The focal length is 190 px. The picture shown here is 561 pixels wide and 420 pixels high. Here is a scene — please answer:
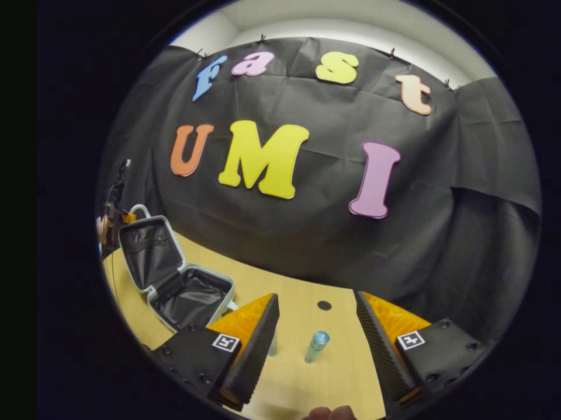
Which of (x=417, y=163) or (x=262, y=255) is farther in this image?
(x=262, y=255)

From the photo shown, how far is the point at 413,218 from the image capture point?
609mm

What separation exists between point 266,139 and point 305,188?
26.4 cm

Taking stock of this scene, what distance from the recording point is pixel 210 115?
0.679m

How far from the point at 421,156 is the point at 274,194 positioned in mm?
590

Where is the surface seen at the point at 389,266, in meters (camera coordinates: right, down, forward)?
(0.441, 0.257, 0.663)

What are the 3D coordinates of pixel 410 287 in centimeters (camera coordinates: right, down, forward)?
(57.8, 39.5, 65.5)

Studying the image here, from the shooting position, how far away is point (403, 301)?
0.677 meters

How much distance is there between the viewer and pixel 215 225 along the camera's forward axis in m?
0.805

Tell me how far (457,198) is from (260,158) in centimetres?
84.3

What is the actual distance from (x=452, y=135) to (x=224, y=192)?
3.293 ft

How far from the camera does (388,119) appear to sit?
57.0 centimetres

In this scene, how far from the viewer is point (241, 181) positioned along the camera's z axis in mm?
745

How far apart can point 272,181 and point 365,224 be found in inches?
15.49

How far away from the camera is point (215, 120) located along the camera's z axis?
0.691m

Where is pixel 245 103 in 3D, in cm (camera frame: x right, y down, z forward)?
(-16.7, -50.0, 67.7)

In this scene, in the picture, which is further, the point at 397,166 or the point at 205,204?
the point at 205,204

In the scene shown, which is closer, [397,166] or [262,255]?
[397,166]

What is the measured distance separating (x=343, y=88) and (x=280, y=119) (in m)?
0.289

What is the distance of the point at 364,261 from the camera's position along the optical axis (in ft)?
2.251

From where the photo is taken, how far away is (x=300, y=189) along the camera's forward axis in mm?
706
